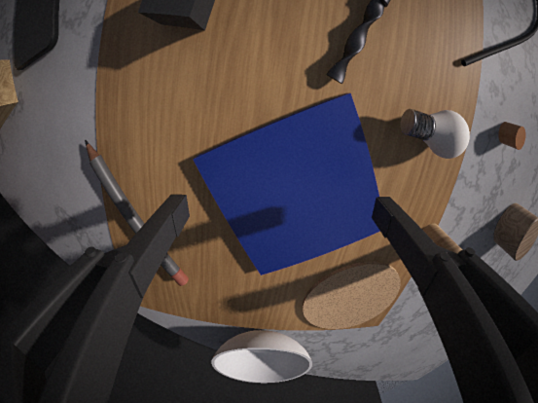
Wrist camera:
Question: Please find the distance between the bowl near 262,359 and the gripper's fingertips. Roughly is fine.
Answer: 234 mm

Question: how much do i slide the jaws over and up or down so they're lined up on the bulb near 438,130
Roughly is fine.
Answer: right 95 mm, then up 43 mm

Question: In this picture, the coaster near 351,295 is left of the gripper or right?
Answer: right

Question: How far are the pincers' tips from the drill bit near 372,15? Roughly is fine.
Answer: 125 mm

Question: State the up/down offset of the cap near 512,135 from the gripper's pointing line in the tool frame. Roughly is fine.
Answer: up 46 mm

